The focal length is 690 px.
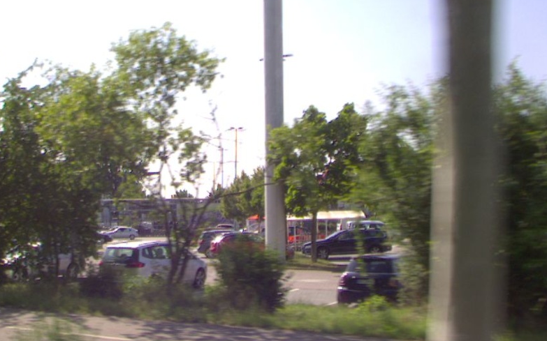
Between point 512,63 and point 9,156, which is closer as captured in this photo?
point 512,63

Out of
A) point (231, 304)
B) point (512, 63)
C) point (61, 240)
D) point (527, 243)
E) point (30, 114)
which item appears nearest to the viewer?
point (512, 63)

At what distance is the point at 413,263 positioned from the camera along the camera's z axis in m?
10.8

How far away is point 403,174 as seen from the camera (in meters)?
11.0

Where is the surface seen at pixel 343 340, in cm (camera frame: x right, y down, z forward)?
(89, 213, 897)

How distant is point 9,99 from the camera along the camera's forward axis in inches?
580

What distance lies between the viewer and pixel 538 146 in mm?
10546

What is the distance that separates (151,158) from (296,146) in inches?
113

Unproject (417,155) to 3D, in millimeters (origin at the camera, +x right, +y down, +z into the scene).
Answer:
(2088, -199, 10648)

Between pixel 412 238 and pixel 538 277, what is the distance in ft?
6.05

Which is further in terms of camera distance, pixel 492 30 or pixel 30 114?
pixel 30 114

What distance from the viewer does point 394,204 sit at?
1053cm

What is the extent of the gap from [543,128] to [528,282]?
226 centimetres

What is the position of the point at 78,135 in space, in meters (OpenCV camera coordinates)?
(-3.37, -0.59, 11.57)

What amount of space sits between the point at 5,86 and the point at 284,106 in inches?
731

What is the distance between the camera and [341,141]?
30517mm

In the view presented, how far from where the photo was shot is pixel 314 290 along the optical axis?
22.8 m

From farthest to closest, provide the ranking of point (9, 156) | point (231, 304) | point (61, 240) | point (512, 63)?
point (9, 156)
point (61, 240)
point (231, 304)
point (512, 63)

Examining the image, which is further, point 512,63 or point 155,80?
point 155,80

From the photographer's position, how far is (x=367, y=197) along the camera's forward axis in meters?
12.2

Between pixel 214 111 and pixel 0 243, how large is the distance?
19.3 feet

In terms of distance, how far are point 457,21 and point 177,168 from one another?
37.7 ft

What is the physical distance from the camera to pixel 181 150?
14526mm
